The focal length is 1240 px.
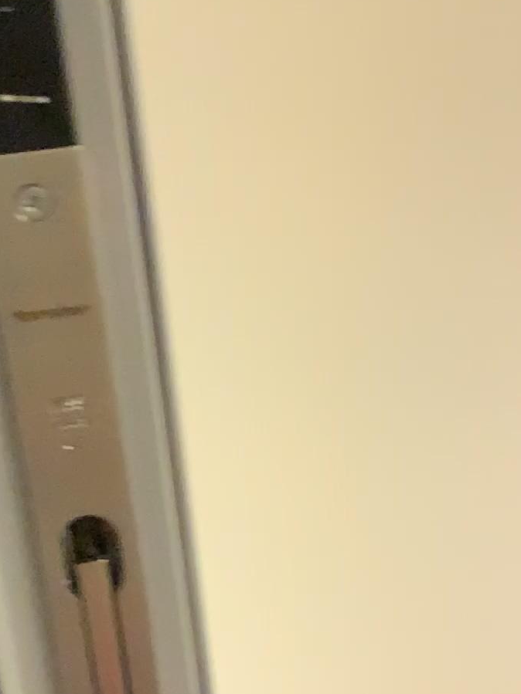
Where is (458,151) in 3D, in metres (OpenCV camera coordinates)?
(0.19, -0.18, 1.20)

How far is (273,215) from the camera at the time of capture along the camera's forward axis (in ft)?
3.89

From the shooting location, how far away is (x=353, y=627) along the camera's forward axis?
1.32 m

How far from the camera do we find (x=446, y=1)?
116 centimetres

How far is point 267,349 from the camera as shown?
1220mm

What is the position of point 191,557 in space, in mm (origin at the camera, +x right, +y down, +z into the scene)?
(-25, 76, 444)

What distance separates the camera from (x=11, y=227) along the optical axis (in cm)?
34

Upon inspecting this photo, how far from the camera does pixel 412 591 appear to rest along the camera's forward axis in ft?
4.32

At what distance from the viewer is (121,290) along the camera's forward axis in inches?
14.1

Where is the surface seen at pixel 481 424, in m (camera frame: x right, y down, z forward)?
(0.23, 0.08, 1.28)

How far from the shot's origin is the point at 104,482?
0.37 m

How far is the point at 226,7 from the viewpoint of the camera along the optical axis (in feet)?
3.71
